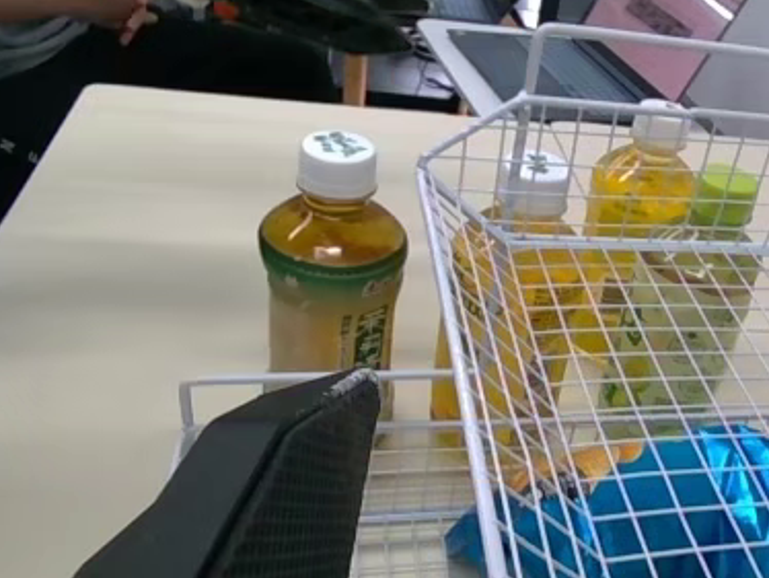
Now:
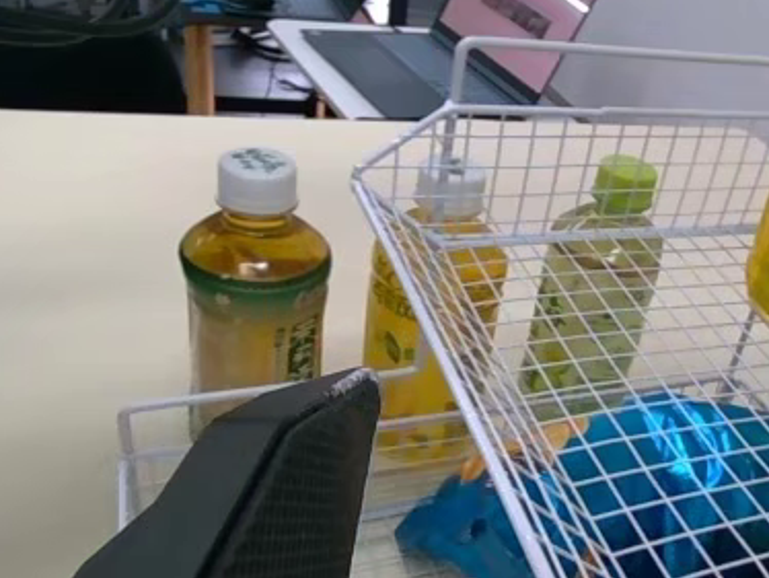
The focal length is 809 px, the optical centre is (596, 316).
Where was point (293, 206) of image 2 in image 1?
[370, 192]
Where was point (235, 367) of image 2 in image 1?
[301, 350]
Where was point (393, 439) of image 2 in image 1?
[454, 440]
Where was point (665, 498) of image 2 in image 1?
[723, 544]
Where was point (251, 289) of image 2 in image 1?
[319, 273]
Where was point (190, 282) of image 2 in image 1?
[265, 262]
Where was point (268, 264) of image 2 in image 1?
[341, 249]
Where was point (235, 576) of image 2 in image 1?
on the gripper
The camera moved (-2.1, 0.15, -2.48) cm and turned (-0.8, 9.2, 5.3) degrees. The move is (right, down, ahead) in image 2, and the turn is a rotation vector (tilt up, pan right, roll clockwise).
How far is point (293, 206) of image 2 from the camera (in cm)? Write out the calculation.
In image 1: (370, 192)
Lens distortion: small
Without the rotation = (370, 192) rotated by (0.8, -9.2, -5.3) degrees = (209, 201)
Shift in x = 209 − 293 = -84 px
Pixels from centre = 209 − 596 = -387 px
Depth = (focal length × move right − pixels from centre × move ahead) / shift = (809 × (-2.1) − (-387) × (-2.48)) / (-84) = (-1698.9 − 959.76) / (-84) = -2658.66 / (-84) = 31.7 cm
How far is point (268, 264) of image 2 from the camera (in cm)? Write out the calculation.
In image 1: (341, 249)
Lens distortion: small
Without the rotation = (341, 249) rotated by (0.8, -9.2, -5.3) degrees = (183, 264)
Shift in x = 183 − 268 = -85 px
Pixels from centre = 183 − 596 = -413 px
Depth = (focal length × move right − pixels from centre × move ahead) / shift = (809 × (-2.1) − (-413) × (-2.48)) / (-85) = (-1698.9 − 1024.24) / (-85) = -2723.14 / (-85) = 32.0 cm
